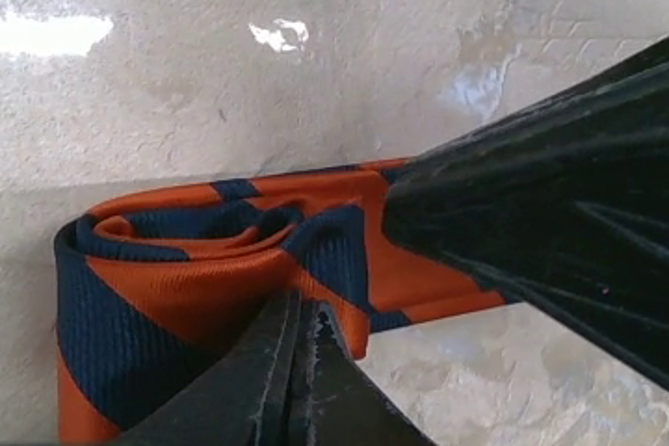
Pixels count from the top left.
<question>Does the end effector need a leftward or rightward shift to align with the fabric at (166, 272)?
A) left
B) right</question>
<answer>A</answer>
<question>What depth would a depth sensor at the camera report for the fabric?
A) 12.1 cm
B) 36.2 cm
C) 20.9 cm</question>
<answer>A</answer>
